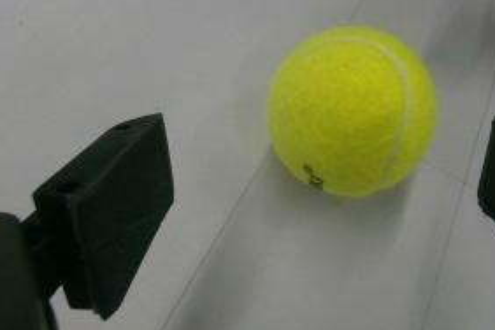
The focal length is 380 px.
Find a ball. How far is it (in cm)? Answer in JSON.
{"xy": [351, 111], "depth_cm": 12.4}
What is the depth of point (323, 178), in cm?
13.9
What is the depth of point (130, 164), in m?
0.080
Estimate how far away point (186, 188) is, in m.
0.162
